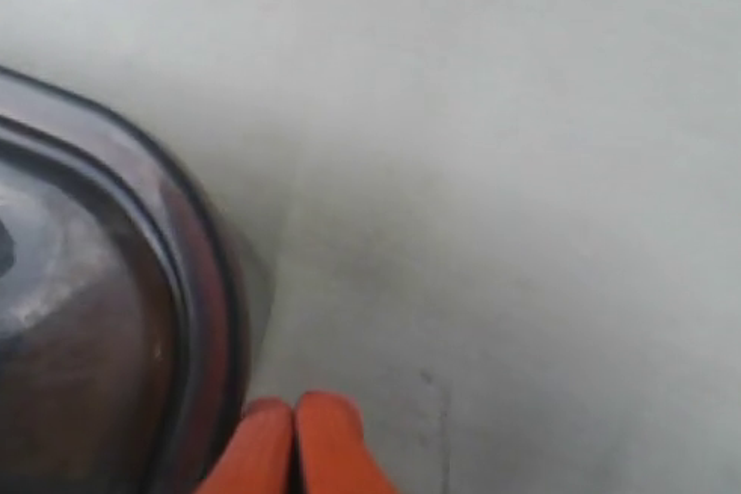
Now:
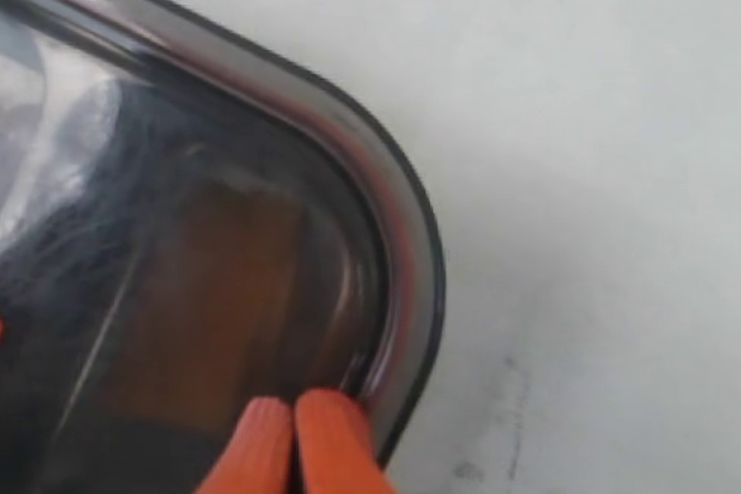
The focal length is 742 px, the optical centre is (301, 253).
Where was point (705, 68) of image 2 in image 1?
[588, 35]
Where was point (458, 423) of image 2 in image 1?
[381, 449]
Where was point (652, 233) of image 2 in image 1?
[557, 219]
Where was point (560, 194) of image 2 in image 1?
[455, 190]
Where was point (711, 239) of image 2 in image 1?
[621, 217]
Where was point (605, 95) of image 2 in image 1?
[487, 80]
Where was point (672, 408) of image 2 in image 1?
[607, 409]
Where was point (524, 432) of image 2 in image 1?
[451, 452]
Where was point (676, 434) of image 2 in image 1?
[616, 437]
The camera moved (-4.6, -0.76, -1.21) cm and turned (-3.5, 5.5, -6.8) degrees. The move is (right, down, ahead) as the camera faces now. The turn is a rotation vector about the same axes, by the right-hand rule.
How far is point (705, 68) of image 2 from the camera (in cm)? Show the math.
Same point in image 1: (588, 35)
Lens distortion: small
With the camera's turn undone = (588, 35) rotated by (3.5, -5.5, 6.8) degrees = (539, 24)
Disparity in x = 539 - 705 = -166 px
Pixels from centre = 539 - 301 = 238 px
Depth = (focal length × move right - pixels from centre × move ahead) / disparity = (742 × (-4.6) - 238 × (-1.21)) / (-166) = (-3413.2 - (-287.98)) / (-166) = -3125.22 / (-166) = 18.8 cm
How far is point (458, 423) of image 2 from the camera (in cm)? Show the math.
Same point in image 1: (381, 449)
Lens distortion: small
With the camera's turn undone = (381, 449) rotated by (3.5, -5.5, 6.8) degrees = (288, 404)
Disparity in x = 288 - 458 = -170 px
Pixels from centre = 288 - 301 = -13 px
Depth = (focal length × move right - pixels from centre × move ahead) / disparity = (742 × (-4.6) - (-13) × (-1.21)) / (-170) = (-3413.2 - 15.73) / (-170) = -3428.93 / (-170) = 20.2 cm
